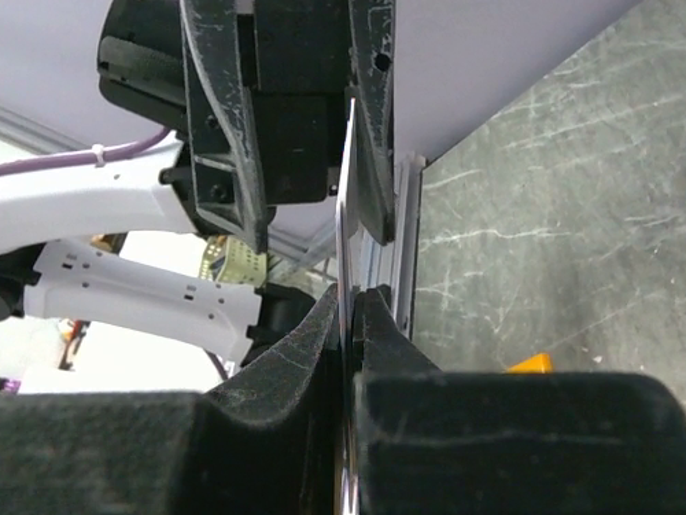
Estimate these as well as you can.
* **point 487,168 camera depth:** 56.2cm.
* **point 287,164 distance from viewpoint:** 24.8cm.
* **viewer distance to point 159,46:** 28.8cm.
